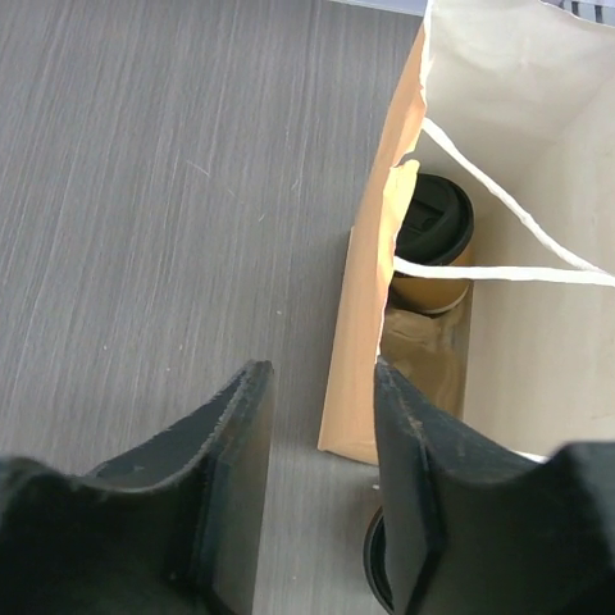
Tell me how far the end effector's fingertips are from the black lid. [centimetres]
Answer:
I estimate 22.5 cm.
